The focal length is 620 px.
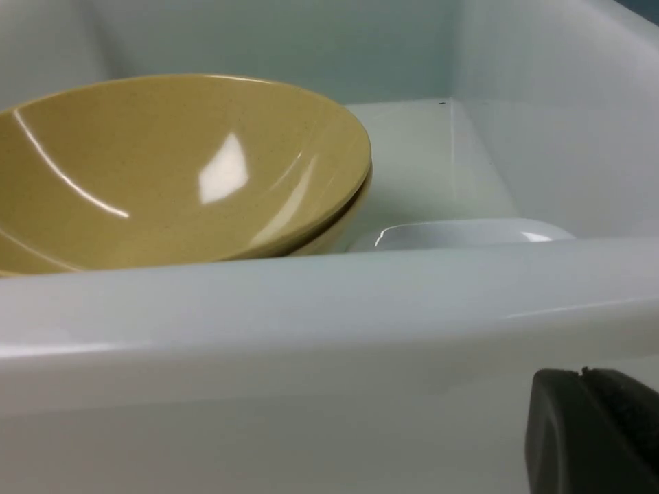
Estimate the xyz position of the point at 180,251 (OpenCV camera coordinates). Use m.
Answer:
(-0.089, 0.003, 0.374)

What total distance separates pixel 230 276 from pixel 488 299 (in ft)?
0.20

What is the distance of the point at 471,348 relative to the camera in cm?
14.3

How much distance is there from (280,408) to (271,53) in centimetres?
45.5

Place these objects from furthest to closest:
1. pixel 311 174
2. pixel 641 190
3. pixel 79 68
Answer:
pixel 79 68 → pixel 311 174 → pixel 641 190

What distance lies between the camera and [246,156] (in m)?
0.38

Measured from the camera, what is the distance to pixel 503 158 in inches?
17.92

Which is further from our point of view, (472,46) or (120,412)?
(472,46)

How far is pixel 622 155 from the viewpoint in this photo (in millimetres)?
283

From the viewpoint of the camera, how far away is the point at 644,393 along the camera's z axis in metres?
0.10

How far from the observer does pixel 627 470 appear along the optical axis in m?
0.08

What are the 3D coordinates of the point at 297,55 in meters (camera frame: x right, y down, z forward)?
(-0.028, -0.172, 0.561)

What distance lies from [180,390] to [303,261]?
42 mm

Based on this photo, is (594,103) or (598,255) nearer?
(598,255)

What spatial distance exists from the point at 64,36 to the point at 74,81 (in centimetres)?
3.4

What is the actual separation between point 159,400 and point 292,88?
256 millimetres

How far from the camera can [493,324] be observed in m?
0.14

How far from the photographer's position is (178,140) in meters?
0.39

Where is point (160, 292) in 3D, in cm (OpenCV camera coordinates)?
(-4.0, 1.1, 14.9)

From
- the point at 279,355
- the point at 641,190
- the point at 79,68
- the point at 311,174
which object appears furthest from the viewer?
the point at 79,68

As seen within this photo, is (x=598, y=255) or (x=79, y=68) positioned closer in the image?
(x=598, y=255)

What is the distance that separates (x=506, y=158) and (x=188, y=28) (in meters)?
0.30

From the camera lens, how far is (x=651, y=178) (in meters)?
0.26
